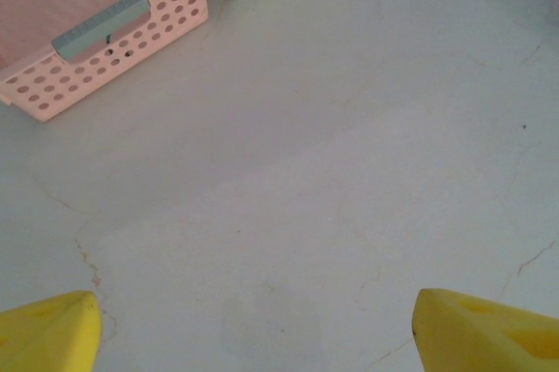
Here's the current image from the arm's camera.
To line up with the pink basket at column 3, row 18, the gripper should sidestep left.
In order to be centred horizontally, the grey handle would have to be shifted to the right.
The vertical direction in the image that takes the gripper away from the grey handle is down.
